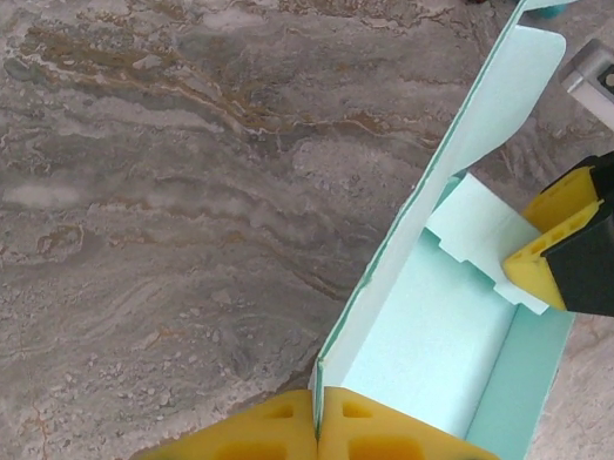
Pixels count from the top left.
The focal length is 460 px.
Seen from the camera, the point at (198, 143) lies at a depth of 10 in.
The depth of the point at (183, 90) is 11 in.
Between the point at (474, 371) and the point at (109, 396), the greater distance from the camera belongs to the point at (474, 371).
Judging by eye, the point at (338, 261) is 11 in from the camera.
